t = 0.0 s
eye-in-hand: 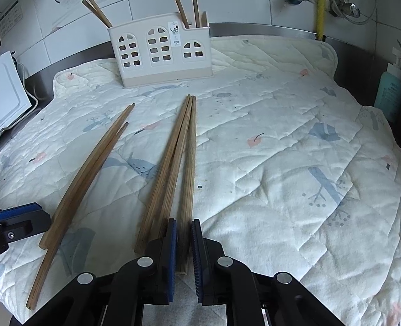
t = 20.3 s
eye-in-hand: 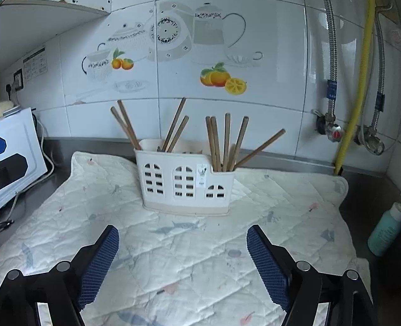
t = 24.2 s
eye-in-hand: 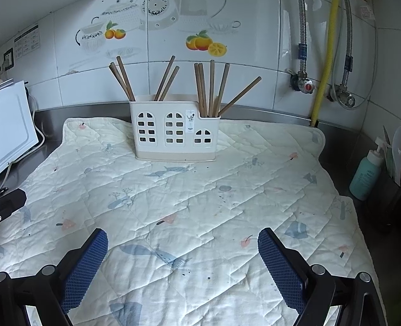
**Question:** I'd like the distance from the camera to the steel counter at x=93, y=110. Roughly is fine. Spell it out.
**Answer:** fifty centimetres

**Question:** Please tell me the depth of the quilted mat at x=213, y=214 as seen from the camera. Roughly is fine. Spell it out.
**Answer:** thirty-one centimetres

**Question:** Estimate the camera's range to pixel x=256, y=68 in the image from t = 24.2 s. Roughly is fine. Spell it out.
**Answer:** forty-three centimetres

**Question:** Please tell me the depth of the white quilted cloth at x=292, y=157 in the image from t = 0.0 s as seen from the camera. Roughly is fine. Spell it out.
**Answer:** seventeen centimetres

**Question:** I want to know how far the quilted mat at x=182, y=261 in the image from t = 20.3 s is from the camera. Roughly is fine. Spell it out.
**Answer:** twenty-nine centimetres

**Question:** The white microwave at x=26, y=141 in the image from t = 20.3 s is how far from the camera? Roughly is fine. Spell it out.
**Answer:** forty-two centimetres

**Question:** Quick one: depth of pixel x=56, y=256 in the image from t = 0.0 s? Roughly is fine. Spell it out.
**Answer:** eleven centimetres

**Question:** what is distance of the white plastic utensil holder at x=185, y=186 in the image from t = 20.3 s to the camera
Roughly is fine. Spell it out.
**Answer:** thirty-seven centimetres

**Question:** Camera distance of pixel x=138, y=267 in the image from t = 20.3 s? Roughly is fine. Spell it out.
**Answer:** twenty-seven centimetres

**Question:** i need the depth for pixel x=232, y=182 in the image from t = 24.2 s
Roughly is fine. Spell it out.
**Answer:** thirty-nine centimetres

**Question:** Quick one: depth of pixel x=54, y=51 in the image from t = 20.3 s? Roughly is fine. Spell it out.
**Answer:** forty centimetres

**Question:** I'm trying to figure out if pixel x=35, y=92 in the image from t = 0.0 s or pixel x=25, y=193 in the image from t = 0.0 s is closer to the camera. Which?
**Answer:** pixel x=25, y=193 in the image from t = 0.0 s

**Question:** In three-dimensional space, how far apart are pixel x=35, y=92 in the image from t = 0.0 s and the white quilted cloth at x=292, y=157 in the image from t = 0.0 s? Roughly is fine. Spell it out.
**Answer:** eighty-one centimetres

